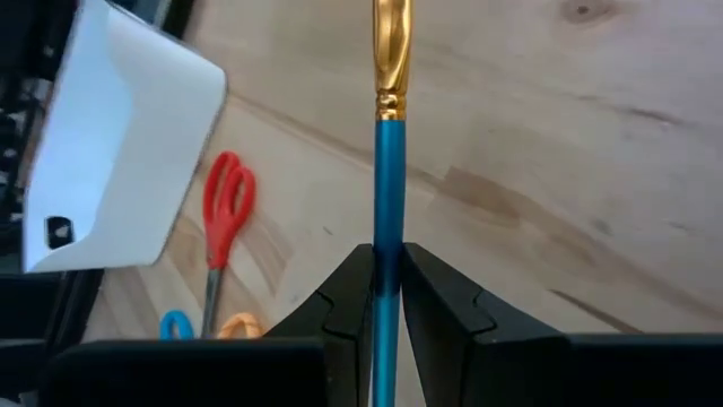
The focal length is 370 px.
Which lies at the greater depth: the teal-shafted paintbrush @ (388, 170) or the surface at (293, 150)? surface at (293, 150)
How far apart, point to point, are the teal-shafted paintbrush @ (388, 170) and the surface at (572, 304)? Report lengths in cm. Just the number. 6.6
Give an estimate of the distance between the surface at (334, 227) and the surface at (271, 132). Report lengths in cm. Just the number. 8.7
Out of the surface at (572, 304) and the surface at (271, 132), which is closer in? surface at (572, 304)
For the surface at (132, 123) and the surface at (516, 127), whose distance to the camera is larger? surface at (132, 123)
